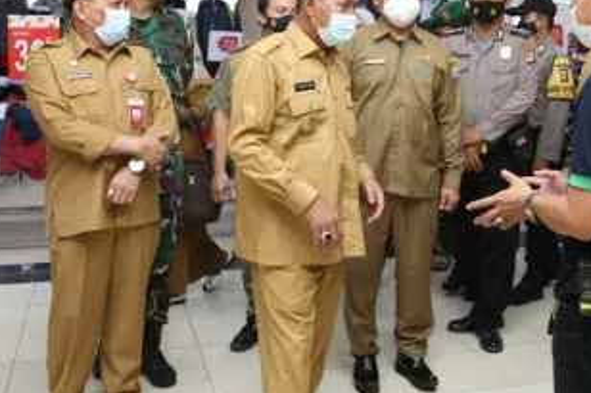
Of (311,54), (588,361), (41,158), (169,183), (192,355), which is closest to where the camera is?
(588,361)

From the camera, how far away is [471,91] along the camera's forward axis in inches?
147

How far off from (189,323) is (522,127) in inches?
78.4

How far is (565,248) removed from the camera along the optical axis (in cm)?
175

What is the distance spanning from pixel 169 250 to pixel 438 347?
138cm

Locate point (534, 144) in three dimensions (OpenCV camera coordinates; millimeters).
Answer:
(1331, -286, 4231)

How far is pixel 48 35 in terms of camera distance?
5076 mm

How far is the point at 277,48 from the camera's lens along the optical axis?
2447mm

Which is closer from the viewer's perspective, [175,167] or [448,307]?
[175,167]

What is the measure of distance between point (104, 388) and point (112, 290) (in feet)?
1.28

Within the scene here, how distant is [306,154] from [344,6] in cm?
49

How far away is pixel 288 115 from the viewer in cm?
243

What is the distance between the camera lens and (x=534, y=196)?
67.3 inches

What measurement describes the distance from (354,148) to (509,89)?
4.69 feet

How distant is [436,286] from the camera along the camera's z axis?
471 centimetres

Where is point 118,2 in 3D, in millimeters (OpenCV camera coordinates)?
(-619, -680, 2731)

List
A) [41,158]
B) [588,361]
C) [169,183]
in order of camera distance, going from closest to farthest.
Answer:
[588,361], [169,183], [41,158]

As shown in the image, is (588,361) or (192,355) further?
(192,355)

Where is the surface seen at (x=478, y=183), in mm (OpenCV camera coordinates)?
(936, -68, 3914)

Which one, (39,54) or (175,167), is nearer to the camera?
(39,54)

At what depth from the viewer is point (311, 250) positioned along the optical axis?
2412 millimetres

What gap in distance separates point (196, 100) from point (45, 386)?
1.47m

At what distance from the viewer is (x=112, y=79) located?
9.05 ft
